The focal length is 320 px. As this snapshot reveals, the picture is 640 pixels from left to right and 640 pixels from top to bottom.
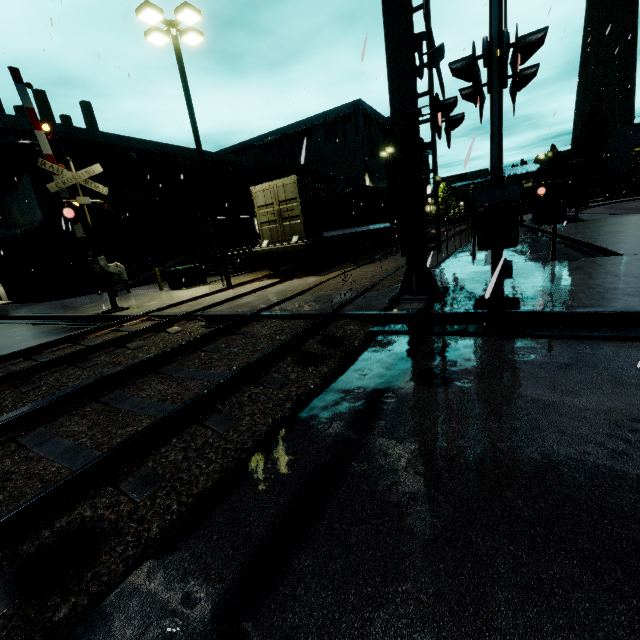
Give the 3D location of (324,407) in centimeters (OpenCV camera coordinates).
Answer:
(5, 101, 370)

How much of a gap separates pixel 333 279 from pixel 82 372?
7.44 meters

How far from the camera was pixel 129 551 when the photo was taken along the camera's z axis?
220 cm

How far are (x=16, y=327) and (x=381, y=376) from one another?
53.7 ft

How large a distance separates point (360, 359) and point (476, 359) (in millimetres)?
1602

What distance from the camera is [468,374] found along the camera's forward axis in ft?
13.0

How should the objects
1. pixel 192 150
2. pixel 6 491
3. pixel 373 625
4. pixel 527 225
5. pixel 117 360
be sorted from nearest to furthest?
pixel 373 625
pixel 6 491
pixel 117 360
pixel 527 225
pixel 192 150

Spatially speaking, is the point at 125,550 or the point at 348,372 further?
the point at 348,372

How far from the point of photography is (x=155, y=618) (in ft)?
5.88

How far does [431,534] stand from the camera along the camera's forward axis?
2031 millimetres

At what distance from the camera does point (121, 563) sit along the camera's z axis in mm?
2129

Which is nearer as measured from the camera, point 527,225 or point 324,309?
point 324,309

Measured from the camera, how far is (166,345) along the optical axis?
7.22 meters

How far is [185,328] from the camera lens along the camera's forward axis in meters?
8.23

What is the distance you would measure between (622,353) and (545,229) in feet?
60.7

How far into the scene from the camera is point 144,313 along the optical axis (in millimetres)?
9859

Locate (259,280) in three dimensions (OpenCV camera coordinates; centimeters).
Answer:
(-277, -181, 1462)

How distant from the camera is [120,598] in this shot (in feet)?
6.32

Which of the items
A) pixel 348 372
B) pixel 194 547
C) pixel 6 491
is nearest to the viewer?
pixel 194 547

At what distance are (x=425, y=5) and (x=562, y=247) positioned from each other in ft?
42.8

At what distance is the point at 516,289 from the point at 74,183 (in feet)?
43.5

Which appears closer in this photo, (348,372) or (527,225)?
(348,372)

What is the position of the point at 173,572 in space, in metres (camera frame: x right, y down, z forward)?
(-0.93, 1.61, 2.04)
